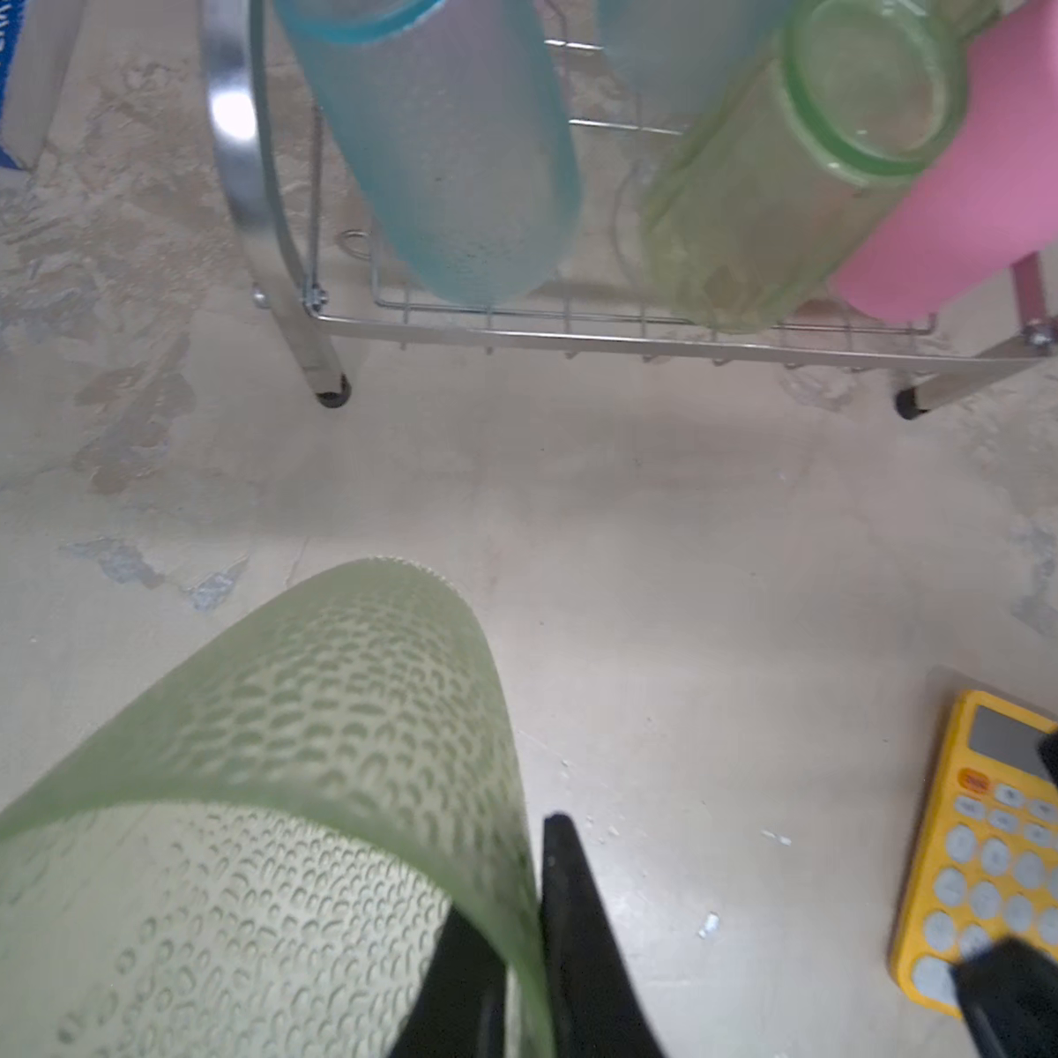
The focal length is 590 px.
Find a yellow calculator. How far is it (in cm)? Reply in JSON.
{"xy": [995, 851], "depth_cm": 28.4}
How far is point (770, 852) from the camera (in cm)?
28.3
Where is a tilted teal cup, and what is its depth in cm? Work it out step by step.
Location: (454, 145)
Opposite edges: (350, 170), (558, 75)
Apparent size = sqrt((558 - 350)^2 + (170 - 75)^2) = 229 px
Actual size: about 6.9 cm
Distance = focal length * actual size / apparent size = 590 * 6.9 / 229 = 17.8 cm
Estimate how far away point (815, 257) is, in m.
0.209
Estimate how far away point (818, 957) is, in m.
0.279
